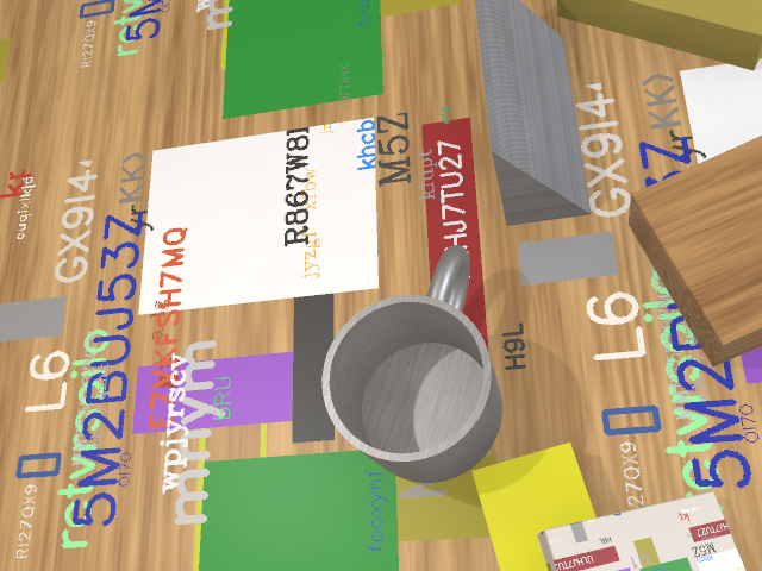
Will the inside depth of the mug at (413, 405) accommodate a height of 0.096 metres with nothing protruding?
no

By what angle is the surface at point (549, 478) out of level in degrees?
0

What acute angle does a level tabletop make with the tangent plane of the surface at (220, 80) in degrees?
0

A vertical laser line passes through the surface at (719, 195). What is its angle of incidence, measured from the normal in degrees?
0

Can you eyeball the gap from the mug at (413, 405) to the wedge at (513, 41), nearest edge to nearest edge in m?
0.034

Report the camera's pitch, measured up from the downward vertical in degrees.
26

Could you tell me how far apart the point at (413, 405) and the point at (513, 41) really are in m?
0.193

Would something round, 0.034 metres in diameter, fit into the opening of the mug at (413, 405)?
yes

